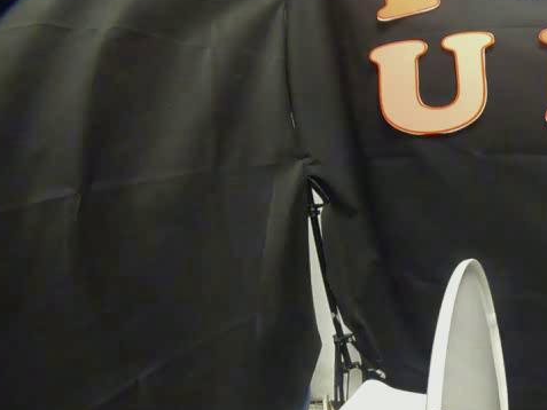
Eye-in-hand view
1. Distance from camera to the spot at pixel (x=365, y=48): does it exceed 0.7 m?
Yes.
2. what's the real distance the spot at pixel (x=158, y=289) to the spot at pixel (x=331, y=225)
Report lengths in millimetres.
About 743 mm.
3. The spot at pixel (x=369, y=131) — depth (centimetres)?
About 118.6 cm.
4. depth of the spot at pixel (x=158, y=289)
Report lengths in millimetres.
About 860 mm.
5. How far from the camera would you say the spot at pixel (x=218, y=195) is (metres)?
About 1.018 m.
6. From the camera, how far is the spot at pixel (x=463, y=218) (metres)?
About 1.013 m.
